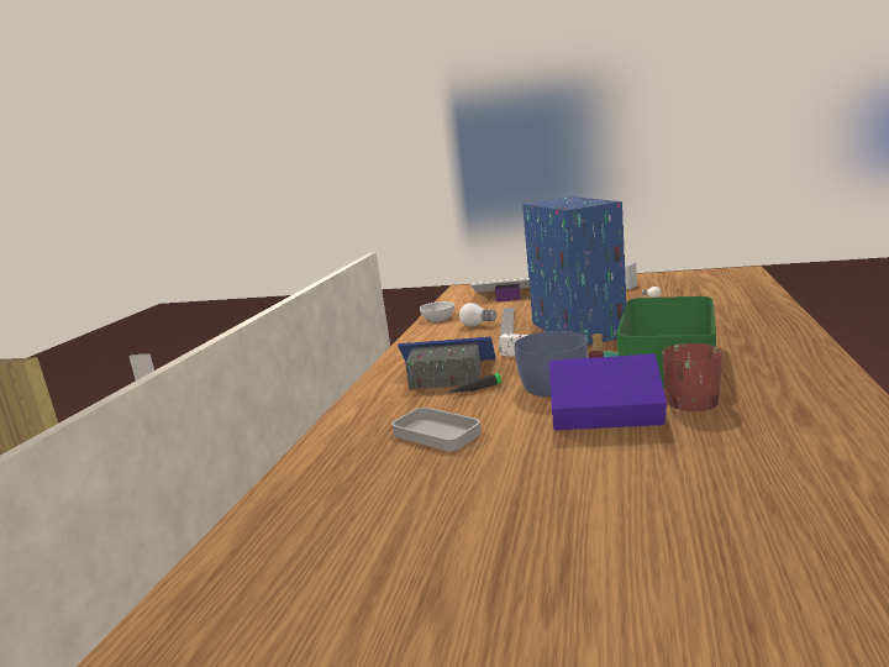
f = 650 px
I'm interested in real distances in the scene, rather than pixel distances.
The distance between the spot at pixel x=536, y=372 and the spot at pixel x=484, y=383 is 10.6 centimeters.
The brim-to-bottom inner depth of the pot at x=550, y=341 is 6.8 centimeters.
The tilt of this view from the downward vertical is 73 degrees.
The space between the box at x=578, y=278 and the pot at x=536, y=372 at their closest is 12.5 centimeters.
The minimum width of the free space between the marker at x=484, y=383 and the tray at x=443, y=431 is 8.0 centimeters.
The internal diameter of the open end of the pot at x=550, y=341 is 11.2 centimeters.
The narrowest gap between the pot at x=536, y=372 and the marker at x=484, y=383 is 3.4 centimeters.
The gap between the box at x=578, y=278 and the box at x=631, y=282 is 22.7 centimeters.
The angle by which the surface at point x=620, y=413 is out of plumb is 25 degrees.
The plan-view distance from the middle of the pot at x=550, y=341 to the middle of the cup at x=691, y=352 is 21.7 centimeters.
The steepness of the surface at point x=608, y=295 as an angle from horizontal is 90 degrees.
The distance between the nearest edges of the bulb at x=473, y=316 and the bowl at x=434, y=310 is 5.3 centimeters.
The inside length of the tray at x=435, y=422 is 11.6 centimeters.
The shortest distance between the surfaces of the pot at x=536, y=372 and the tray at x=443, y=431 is 13.3 centimeters.
